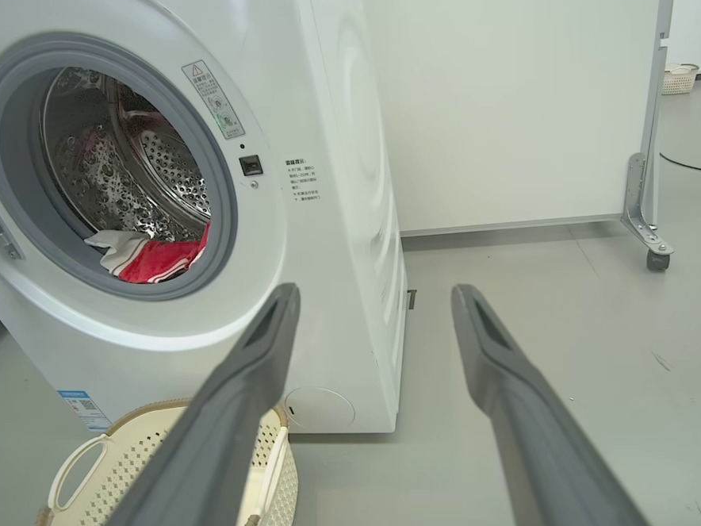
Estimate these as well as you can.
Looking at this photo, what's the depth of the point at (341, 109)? About 464 mm from the camera.
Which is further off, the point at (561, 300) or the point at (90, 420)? The point at (561, 300) is farther.
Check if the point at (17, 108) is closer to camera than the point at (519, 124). yes
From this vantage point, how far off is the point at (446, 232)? It's roughly 1111 mm from the lens.
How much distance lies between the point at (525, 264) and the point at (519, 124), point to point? My estimate is 348 mm.
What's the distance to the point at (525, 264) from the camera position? 1022 mm, roughly.
